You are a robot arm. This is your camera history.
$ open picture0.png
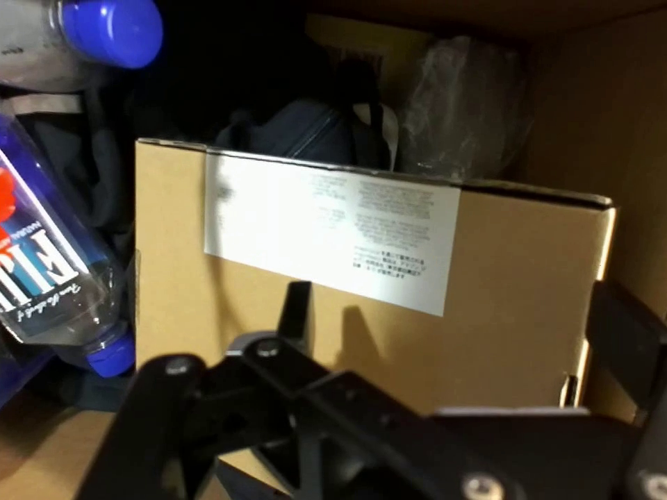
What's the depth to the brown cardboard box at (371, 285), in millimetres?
approx. 202 millimeters

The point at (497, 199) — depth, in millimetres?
approx. 171 millimeters

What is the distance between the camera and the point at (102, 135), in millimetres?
approx. 277 millimeters

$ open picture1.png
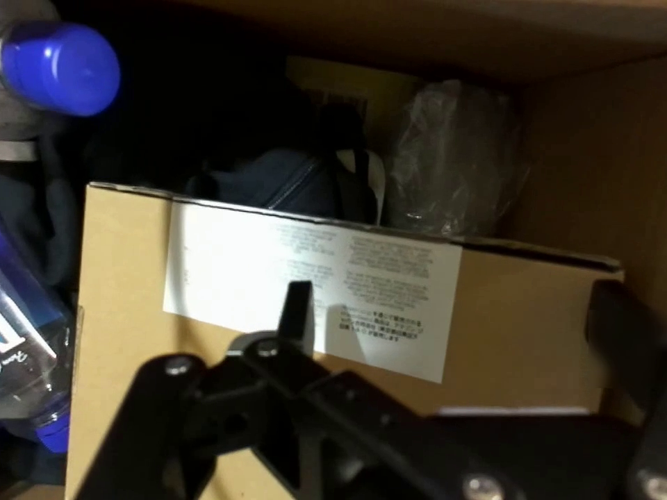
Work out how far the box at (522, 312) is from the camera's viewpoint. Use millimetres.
approx. 164 millimeters

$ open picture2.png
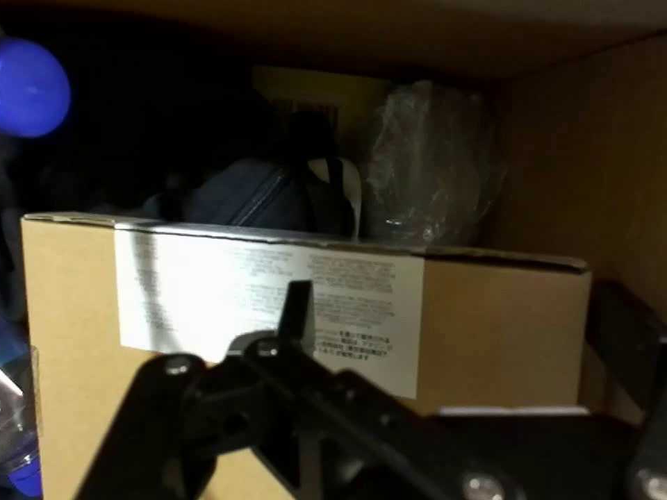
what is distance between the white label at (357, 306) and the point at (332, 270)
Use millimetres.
approx. 15 millimeters

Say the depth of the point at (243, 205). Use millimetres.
approx. 225 millimeters

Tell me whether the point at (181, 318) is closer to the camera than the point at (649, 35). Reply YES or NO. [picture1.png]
NO

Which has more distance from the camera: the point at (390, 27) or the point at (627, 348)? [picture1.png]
the point at (390, 27)

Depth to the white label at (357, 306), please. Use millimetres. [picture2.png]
approx. 170 millimeters

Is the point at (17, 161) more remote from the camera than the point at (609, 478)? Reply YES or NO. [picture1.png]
YES

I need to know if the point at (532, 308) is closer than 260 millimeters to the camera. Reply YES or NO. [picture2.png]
YES

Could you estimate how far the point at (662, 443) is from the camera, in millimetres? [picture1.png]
approx. 76 millimeters

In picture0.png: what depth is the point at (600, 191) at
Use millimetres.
approx. 205 millimeters

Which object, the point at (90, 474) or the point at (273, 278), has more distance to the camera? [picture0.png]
the point at (273, 278)

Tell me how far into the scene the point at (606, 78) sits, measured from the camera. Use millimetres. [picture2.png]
approx. 174 millimeters

